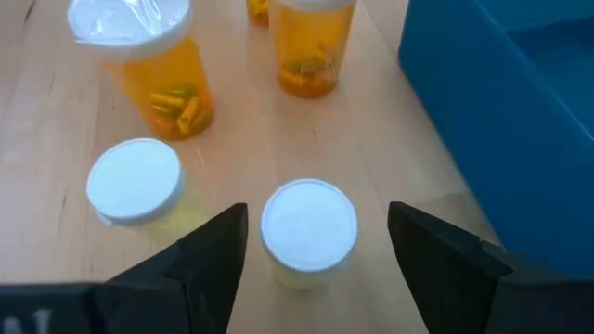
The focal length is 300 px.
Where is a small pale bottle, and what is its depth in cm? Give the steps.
Location: (308, 227)
Opposite edges: (265, 249), (356, 213)
Apparent size = √((356 − 265)² + (249 − 213)²) = 98 px
True size ≈ 2.6 cm
Depth = focal length × true size ÷ apparent size = 300 × 2.6 ÷ 98 = 8.0 cm
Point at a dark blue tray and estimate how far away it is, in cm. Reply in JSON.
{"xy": [483, 102], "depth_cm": 13.2}
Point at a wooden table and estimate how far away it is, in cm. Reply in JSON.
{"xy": [56, 186], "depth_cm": 15.1}
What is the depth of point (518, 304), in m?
0.056
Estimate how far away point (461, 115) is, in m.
0.149
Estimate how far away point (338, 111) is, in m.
0.179
